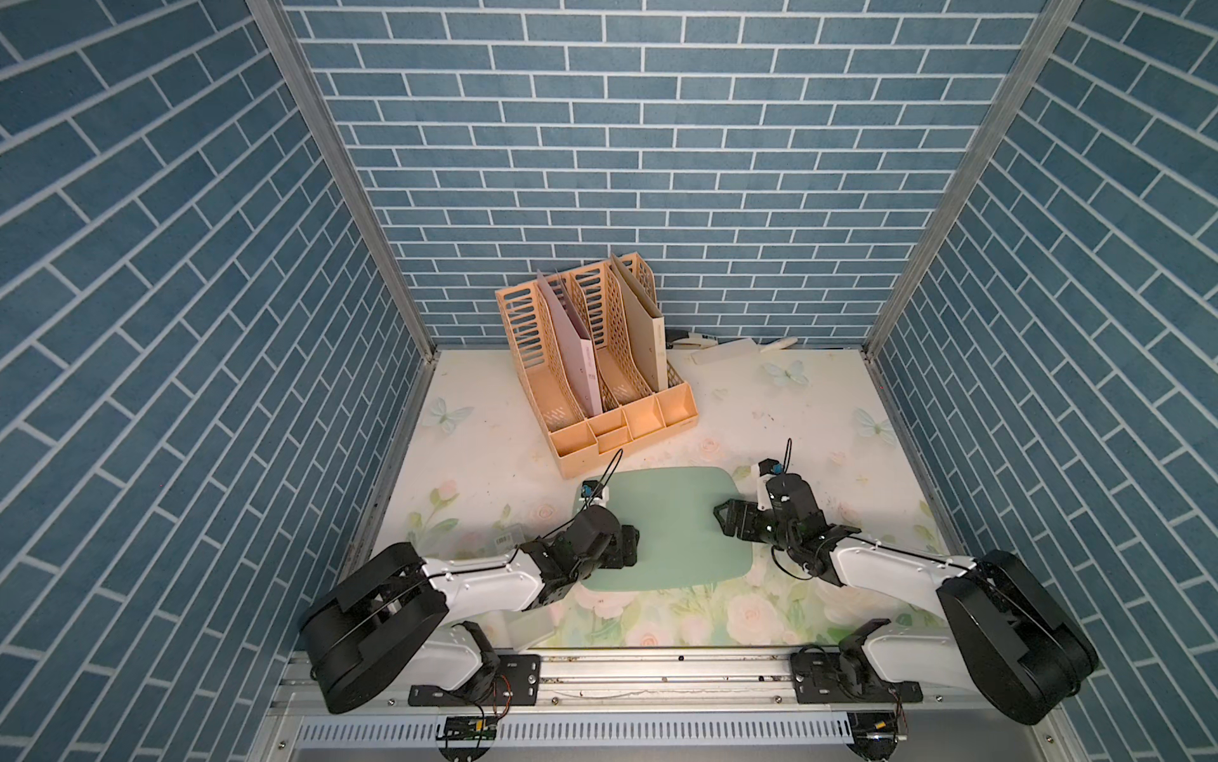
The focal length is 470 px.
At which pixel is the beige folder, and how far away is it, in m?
(649, 327), 0.880 m
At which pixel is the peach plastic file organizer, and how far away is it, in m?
(588, 341), 0.824 m
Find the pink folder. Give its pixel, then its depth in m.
(578, 348), 0.831 m
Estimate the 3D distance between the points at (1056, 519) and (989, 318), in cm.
36.4
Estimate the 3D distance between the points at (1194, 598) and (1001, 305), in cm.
49.4
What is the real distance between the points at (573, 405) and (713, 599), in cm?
51.0
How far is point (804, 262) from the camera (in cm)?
107.6
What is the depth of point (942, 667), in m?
0.523
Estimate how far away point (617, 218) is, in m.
0.988
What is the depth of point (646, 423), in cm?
102.0
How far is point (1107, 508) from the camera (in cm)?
65.6
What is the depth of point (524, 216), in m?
0.981
